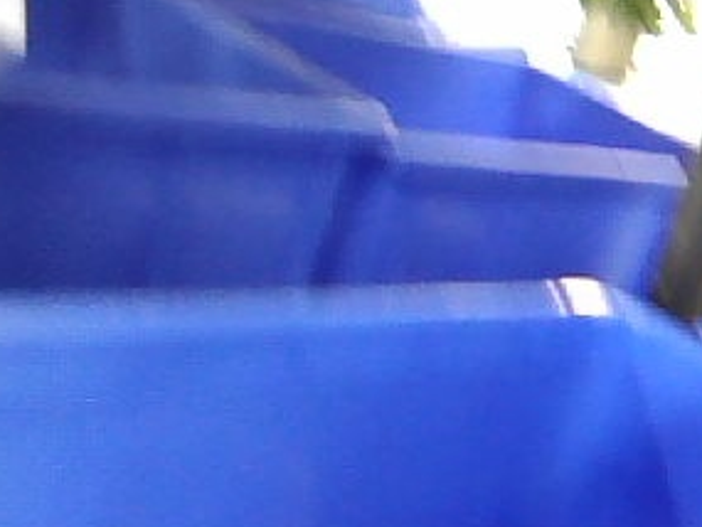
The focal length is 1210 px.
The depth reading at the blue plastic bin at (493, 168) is 78.6 cm.
